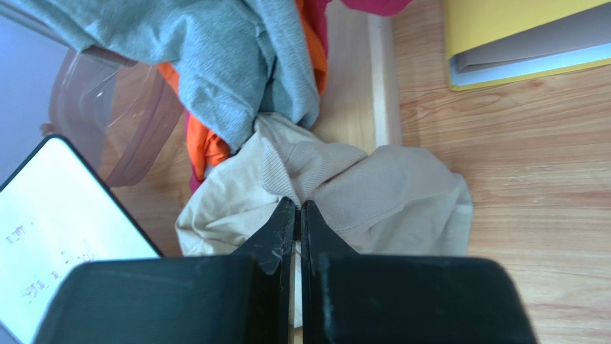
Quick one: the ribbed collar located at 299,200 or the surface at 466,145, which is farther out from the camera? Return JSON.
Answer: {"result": "surface at 466,145"}
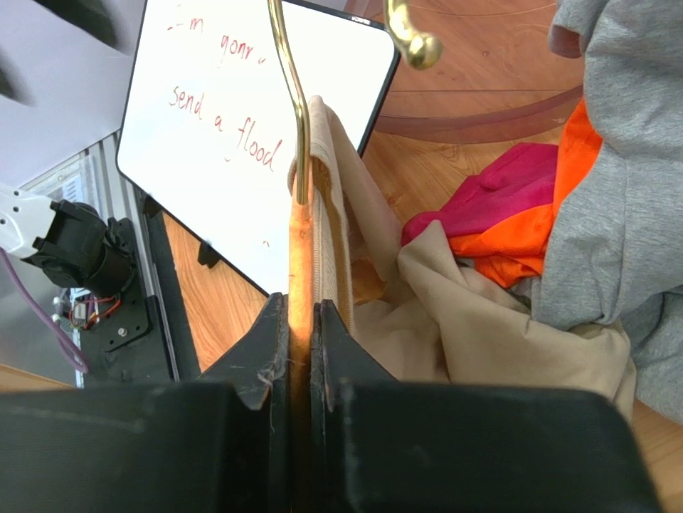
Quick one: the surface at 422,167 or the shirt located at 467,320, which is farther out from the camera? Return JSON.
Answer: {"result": "surface at 422,167"}
